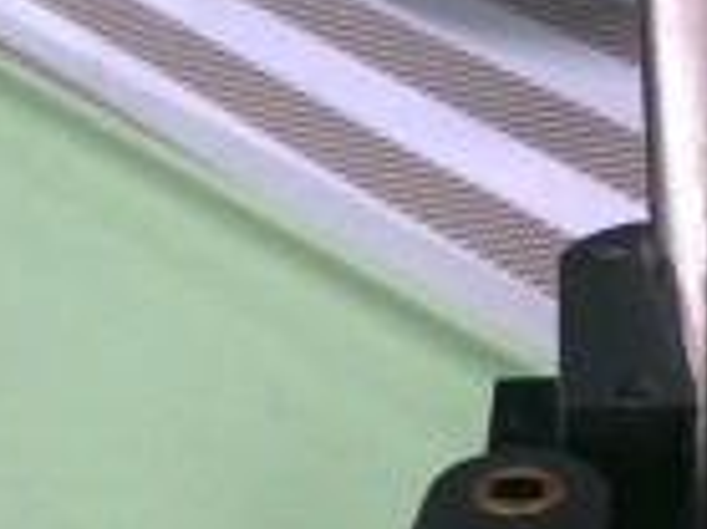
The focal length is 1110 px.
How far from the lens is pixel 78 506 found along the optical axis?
21.5 cm

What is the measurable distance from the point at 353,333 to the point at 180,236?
0.148 ft

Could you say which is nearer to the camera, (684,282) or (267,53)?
(684,282)

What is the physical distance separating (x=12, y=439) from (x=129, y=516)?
0.03 meters

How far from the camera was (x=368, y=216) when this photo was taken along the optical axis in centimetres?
21.4

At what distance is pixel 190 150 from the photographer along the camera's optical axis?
0.784ft

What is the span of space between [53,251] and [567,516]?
186 millimetres

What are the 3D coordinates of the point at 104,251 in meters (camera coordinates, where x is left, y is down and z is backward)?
(0.047, -0.002, -0.235)

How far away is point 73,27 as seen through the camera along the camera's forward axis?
10.53 inches

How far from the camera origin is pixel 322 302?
20.7 cm

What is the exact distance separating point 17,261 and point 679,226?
0.17m

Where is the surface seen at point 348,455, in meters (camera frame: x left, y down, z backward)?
(0.000, 0.033, -0.194)

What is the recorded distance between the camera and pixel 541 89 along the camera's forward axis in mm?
207

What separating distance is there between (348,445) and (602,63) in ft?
0.27

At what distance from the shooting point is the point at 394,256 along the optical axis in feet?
0.68

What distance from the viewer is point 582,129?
200mm

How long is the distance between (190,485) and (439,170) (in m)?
0.07

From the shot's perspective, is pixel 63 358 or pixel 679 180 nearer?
pixel 679 180

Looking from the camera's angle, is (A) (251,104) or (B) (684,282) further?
(A) (251,104)

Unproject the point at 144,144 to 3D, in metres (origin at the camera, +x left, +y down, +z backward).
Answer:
(0.038, -0.022, -0.229)

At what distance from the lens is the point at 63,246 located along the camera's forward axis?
240mm
